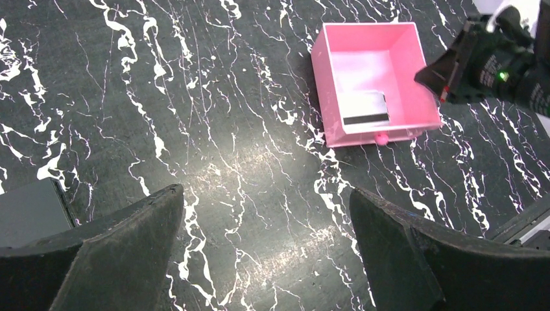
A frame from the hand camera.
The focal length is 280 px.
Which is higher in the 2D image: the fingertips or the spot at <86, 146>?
The spot at <86, 146>
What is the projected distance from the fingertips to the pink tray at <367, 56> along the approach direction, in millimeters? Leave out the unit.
359
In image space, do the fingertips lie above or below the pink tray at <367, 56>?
Below
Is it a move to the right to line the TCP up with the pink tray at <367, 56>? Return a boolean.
True
